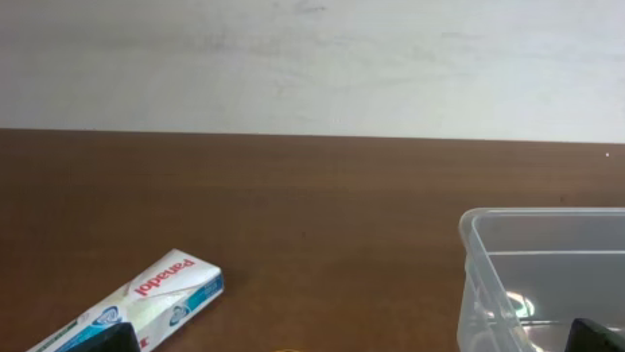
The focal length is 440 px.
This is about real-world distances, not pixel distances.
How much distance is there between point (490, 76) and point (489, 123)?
0.07 metres

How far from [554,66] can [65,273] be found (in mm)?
622

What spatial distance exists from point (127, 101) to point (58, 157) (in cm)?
11.8

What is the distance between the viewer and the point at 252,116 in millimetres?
647

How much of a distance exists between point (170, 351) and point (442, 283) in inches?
8.47

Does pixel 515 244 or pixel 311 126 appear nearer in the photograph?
pixel 515 244

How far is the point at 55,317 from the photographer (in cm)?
33.9

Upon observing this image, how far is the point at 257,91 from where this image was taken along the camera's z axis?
0.63m

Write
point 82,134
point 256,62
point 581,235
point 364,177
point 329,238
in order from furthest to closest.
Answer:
point 82,134
point 256,62
point 364,177
point 329,238
point 581,235

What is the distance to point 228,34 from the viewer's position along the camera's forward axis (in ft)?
1.96

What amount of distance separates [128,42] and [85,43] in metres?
0.06

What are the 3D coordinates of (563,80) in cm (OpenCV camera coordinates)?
(35.5, -13.6, 58.7)

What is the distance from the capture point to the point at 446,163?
0.56 m

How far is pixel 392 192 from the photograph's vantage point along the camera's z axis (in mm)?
500

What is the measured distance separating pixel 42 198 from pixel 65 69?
0.737 ft

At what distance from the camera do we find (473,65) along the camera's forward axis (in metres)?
0.59

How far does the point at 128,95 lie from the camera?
644 millimetres

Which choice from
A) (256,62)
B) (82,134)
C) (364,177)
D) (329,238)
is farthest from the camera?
(82,134)

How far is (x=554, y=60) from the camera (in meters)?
0.58

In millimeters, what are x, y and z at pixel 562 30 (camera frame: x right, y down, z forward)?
(335, -196, 559)

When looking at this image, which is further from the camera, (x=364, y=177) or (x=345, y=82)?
(x=345, y=82)

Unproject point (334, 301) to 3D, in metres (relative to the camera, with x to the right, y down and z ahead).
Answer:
(0.018, 0.099, 0.345)

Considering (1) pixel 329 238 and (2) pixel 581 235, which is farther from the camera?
(1) pixel 329 238
